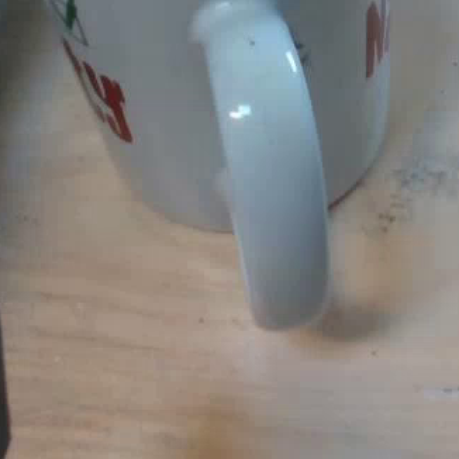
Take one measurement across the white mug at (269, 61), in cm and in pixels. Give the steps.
Actual span ≈ 7.7 cm
Endpoints: (71, 61), (389, 61)
Span in the image = 389 - 71 = 318 px
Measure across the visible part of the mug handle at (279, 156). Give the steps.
Actual span ≈ 1.7 cm
Endpoints: (226, 167), (318, 149)
Span in the image = √((318 - 226)² + (167 - 149)²) = 94 px
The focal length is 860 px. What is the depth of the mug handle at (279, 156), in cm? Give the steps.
Depth = focal length · actual span / span in the image = 860 · 1.7 / 94 = 15.6 cm
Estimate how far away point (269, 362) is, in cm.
20.5
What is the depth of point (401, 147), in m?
0.240
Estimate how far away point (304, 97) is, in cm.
15.5
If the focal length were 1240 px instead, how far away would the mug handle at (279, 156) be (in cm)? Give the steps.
Depth = focal length · actual span / span in the image = 1240 · 1.7 / 94 = 22.4 cm
